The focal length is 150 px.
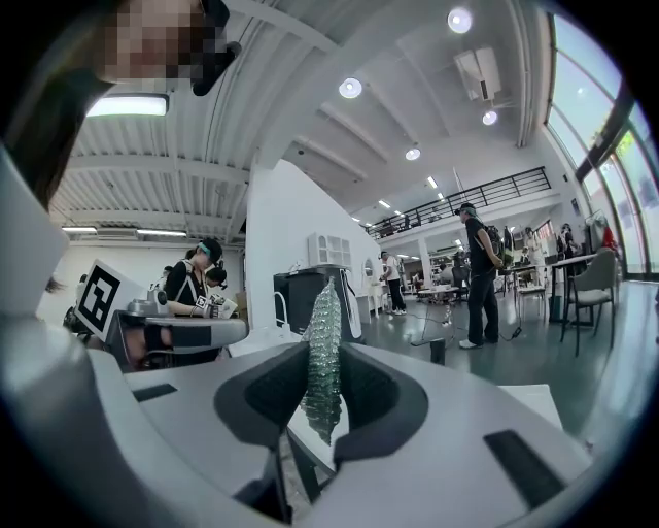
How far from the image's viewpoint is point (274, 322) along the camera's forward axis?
4.582 ft

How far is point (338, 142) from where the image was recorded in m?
4.63

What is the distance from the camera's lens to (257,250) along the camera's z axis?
1429mm

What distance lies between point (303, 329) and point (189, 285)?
109.7cm

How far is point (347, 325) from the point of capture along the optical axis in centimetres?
144.2

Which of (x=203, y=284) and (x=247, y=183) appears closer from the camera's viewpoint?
(x=203, y=284)

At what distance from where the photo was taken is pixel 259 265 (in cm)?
141.7

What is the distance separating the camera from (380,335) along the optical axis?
7.116 feet

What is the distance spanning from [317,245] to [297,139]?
391.4cm

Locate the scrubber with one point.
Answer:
[322, 345]

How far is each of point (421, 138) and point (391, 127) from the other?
46.37 inches

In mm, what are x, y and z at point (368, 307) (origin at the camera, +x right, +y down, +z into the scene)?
(787, 808, 2885)

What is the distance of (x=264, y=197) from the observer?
156.0 centimetres

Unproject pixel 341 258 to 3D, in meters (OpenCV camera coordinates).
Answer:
(0.282, -0.158, 3.121)

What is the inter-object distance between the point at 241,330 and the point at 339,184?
295.55 inches

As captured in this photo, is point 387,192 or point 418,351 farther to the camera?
point 387,192

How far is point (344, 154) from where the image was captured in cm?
515.4

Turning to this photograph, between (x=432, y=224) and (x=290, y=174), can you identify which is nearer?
(x=290, y=174)
